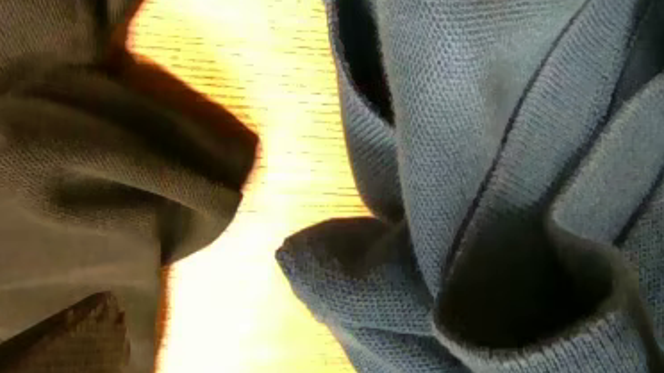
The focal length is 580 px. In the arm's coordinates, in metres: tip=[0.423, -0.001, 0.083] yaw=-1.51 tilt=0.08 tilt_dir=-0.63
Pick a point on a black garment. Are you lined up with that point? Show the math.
Black garment: at (31, 184)
Where the gripper would land: (401, 235)
Gap right in the image ≈ -0.090 m
Gap up in the image ≈ -0.003 m
Image right, in the arm's axes = (cos(yaw), sin(yaw)) = (cos(-1.51), sin(-1.51)) = (0.061, -0.998)
Image up, in the arm's axes = (-sin(yaw), cos(yaw)) = (0.998, 0.061)
Move = gap right × image right + gap up × image up = -0.090 × (0.061, -0.998) + (-0.003) × (0.998, 0.061) = (-0.008, 0.090) m
Goal = tip + move = (0.423, -0.001) + (-0.008, 0.090) = (0.415, 0.089) m
Length of the move = √((-0.008)² + 0.090²) = 0.090 m
Lined up (within 0.02 m)? 0.090 ≥ 0.02, so no
